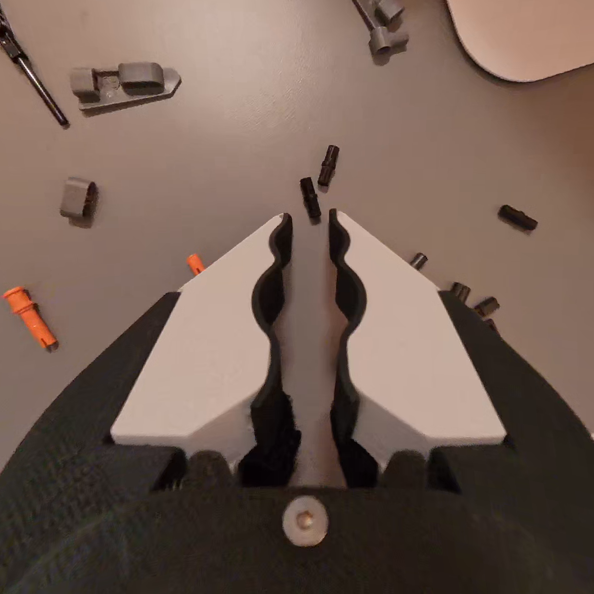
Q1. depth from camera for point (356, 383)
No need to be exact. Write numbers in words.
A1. seven centimetres

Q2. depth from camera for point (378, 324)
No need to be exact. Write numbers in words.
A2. nine centimetres

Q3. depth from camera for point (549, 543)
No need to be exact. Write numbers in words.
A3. five centimetres

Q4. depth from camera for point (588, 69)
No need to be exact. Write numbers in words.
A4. sixteen centimetres

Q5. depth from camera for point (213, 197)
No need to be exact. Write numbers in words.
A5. fifteen centimetres

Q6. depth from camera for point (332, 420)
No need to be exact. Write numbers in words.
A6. seventeen centimetres

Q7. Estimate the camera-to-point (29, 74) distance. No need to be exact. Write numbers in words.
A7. fourteen centimetres

